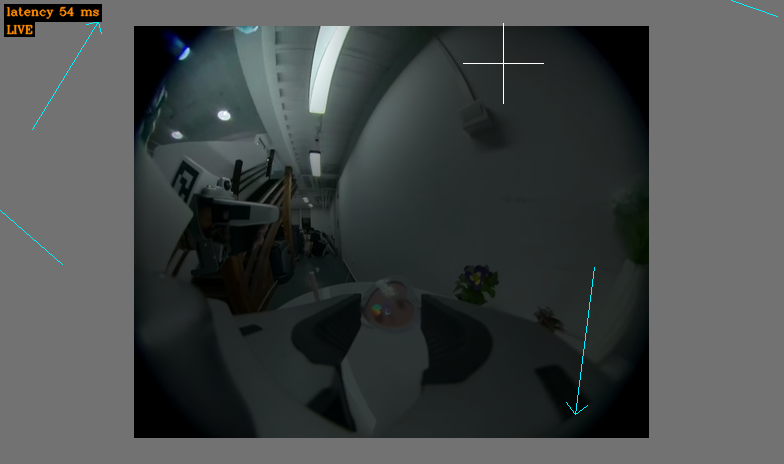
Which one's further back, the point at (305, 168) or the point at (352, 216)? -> The point at (305, 168)
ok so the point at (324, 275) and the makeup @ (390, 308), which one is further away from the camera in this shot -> The point at (324, 275)
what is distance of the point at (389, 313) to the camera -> 0.11 metres
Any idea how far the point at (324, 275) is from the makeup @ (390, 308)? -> 2.60 metres
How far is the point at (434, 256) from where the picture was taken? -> 0.49 metres
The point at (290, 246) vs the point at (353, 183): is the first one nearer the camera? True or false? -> False
